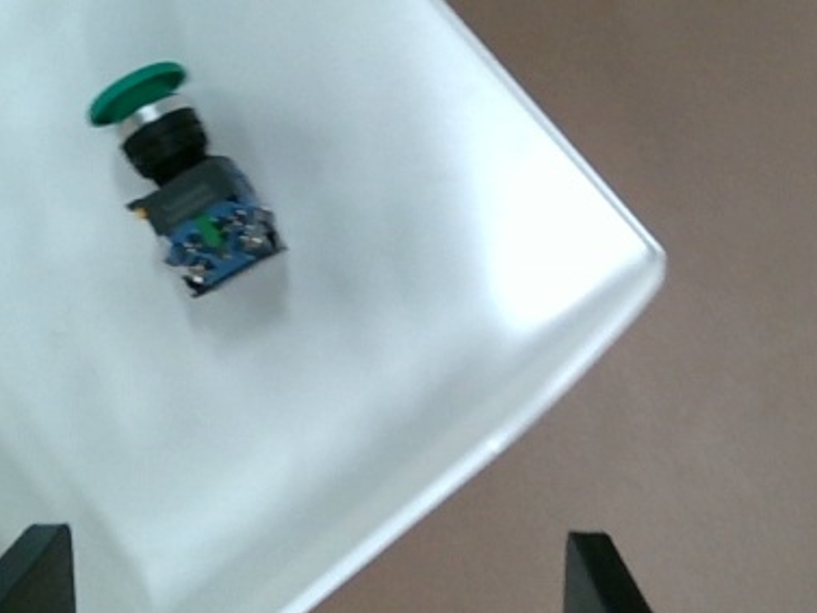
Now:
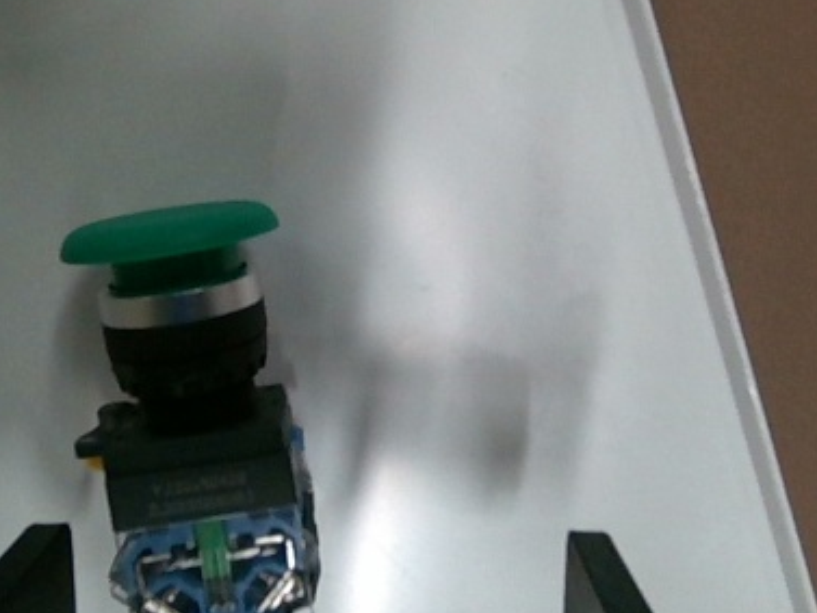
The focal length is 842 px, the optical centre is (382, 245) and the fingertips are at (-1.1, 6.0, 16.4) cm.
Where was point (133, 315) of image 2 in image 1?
[126, 130]
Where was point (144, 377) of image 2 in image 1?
[144, 158]
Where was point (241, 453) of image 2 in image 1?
[199, 176]
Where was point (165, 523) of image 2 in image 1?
[178, 224]
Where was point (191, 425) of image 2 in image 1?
[175, 175]
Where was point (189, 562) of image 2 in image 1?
[200, 243]
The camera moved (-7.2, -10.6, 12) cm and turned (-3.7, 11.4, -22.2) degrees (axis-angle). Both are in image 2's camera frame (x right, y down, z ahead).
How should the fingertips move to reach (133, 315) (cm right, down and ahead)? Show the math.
Match in image 1: (126, 130)
Lens distortion: small
With the camera's turn undone = (126, 130) rotated by (3.7, -11.4, 22.2) degrees = (9, -67)
Disparity in y = -67 - 315 = -382 px
Pixels from centre = -67 - 245 = -312 px
Depth = (focal length * move down - pixels from centre * move ahead) / disparity = (842 * (-10.6) - (-312) * 12) / (-382) = (-8925.2 - (-3744)) / (-382) = -5181.2 / (-382) = 13.6 cm
Right of the camera = (x - centre x) * depth / focal length = (133 - 382) * 13.6 / 842 = -4.0 cm
Down from the camera = (y - centre y) * depth / focal length = (315 - 245) * 13.6 / 842 = 1.1 cm
From the fingertips = (right, down, depth) - fingertips = (-4.0, 1.1, 13.6) - (-1.1, 6.0, 16.4) = (-2.9, -4.9, -2.8) cm
Between the fingers? no
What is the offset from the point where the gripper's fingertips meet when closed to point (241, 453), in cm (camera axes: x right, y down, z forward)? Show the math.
Match in image 1: (199, 176)
Lens distortion: small
With the camera's turn undone = (199, 176) rotated by (3.7, -11.4, 22.2) degrees = (69, 13)
Disparity in y = 13 - 453 = -440 px
Pixels from centre = 13 - 245 = -232 px
Depth = (focal length * move down - pixels from centre * move ahead) / disparity = (842 * (-10.6) - (-232) * 12) / (-440) = (-8925.2 - (-2784)) / (-440) = -6141.2 / (-440) = 14.0 cm
Right of the camera = (x - centre x) * depth / focal length = (241 - 382) * 14.0 / 842 = -2.3 cm
Down from the camera = (y - centre y) * depth / focal length = (453 - 245) * 14.0 / 842 = 3.5 cm
From the fingertips = (right, down, depth) - fingertips = (-2.3, 3.5, 14.0) - (-1.1, 6.0, 16.4) = (-1.2, -2.5, -2.4) cm
Between the fingers? no
